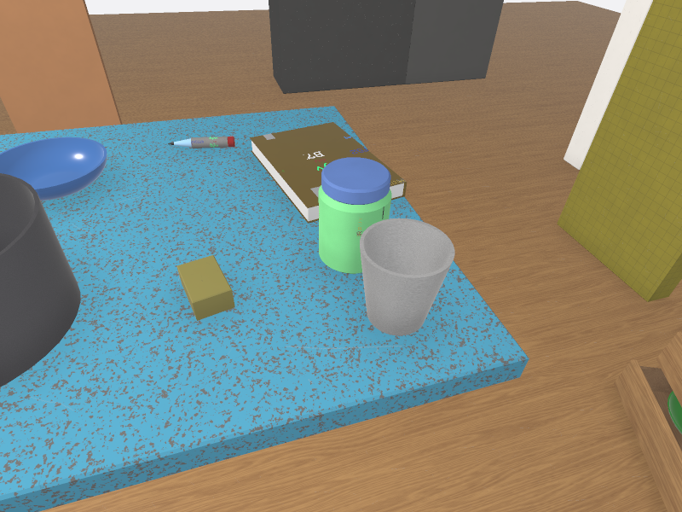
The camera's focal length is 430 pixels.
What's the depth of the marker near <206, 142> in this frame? 60.0 cm.
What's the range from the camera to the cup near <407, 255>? 37.5 cm.
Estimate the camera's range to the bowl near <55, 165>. 54.7 cm.
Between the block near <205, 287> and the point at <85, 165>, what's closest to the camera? The block near <205, 287>.
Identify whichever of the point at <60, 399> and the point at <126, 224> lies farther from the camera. The point at <126, 224>.
